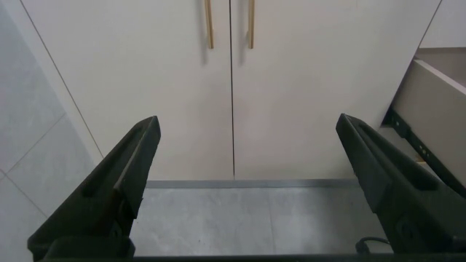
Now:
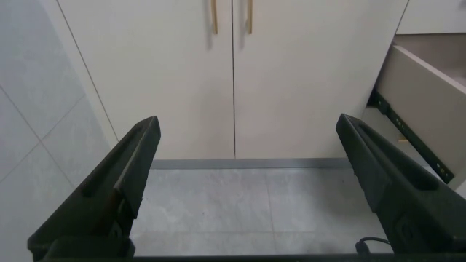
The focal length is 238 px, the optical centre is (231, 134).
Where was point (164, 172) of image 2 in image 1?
[158, 191]
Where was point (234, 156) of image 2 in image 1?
[233, 177]
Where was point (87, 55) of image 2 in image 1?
[65, 71]
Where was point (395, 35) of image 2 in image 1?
[418, 48]
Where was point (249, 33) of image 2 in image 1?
[250, 47]
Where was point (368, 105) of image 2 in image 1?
[384, 124]
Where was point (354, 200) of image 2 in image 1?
[365, 225]
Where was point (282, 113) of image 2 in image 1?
[286, 133]
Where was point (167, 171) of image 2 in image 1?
[161, 190]
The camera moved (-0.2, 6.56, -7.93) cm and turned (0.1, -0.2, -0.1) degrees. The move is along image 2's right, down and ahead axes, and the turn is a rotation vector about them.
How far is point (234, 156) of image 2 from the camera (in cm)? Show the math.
Match in image 1: (233, 177)
Lens distortion: small
With the camera's turn undone = (233, 177) rotated by (-0.1, 0.2, 0.1) degrees = (234, 177)
Parallax in y = 177 - 156 = 21 px
Pixels from centre = 177 - 134 = 43 px
Depth = (focal length * move down - pixels from centre * move ahead) / parallax = (238 * 6.56 - 43 * (-7.93)) / 21 = (1561.28 - (-340.99)) / 21 = 1902.27 / 21 = 90.6 cm
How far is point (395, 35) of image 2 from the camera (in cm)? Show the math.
Match in image 1: (418, 48)
Lens distortion: too large to triangulate
Depth by eye ≈ 61.3 cm
